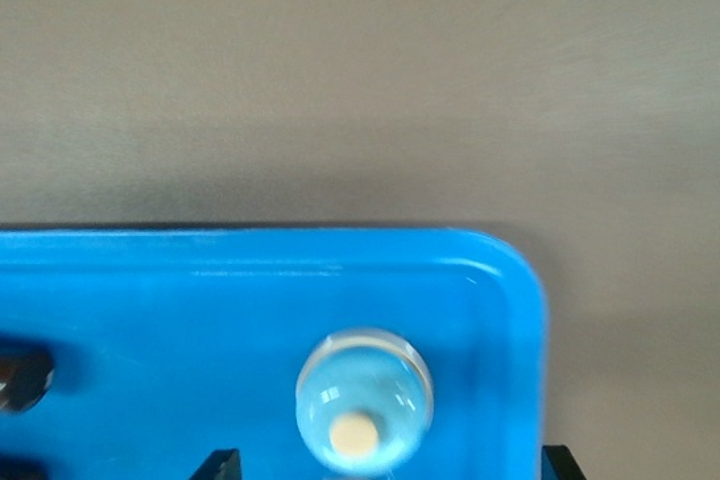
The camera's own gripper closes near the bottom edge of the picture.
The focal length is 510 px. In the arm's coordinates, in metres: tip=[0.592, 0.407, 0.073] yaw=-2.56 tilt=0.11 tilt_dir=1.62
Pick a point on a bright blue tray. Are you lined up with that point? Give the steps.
Bright blue tray: pixel (180, 334)
Where the gripper would land: (405, 383)
Error right in the picture ≈ -0.112 m
Error up in the picture ≈ 0.011 m
Picture right, in the arm's axes = (cos(yaw), sin(yaw)) = (cos(-2.56), sin(-2.56)) = (-0.836, -0.549)
Picture up, in the arm's axes = (-sin(yaw), cos(yaw)) = (0.549, -0.836)
Move = error right × picture right + error up × picture up = -0.112 × (-0.836, -0.549) + 0.011 × (0.549, -0.836) = (0.100, 0.052) m
New position = tip + move = (0.592, 0.407) + (0.100, 0.052) = (0.692, 0.459) m
Distance to move = √(0.100² + 0.052²) = 0.113 m
Lined up (within 0.02 m)? 0.113 ≥ 0.02, so no
